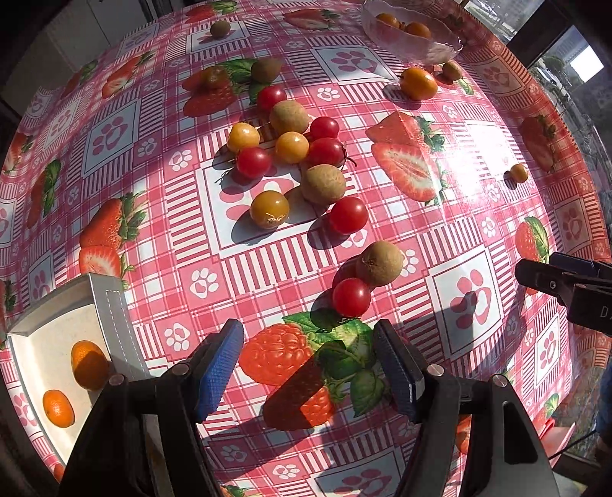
### With the gripper camera view in mind, would the red cherry tomato at [351, 297] be narrower than 1cm? (yes/no)
No

### in this photo, which way does the red cherry tomato at [351, 297] have to slide to end up at the yellow tomato at [243, 135]: right or left?
Left

### is the red cherry tomato at [351, 297] down or up from the yellow tomato at [243, 135] in the frame
Down

